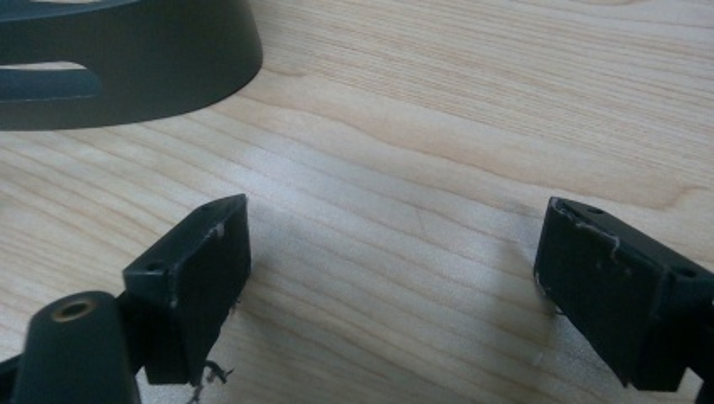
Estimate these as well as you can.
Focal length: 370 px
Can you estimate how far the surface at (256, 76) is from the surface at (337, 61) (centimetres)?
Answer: 3.1
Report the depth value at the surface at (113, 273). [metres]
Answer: 0.101
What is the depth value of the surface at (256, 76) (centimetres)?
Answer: 13.6
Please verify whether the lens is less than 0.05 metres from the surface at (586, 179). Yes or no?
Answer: No.
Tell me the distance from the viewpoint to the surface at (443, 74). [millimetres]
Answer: 136
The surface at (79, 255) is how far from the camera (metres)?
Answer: 0.104
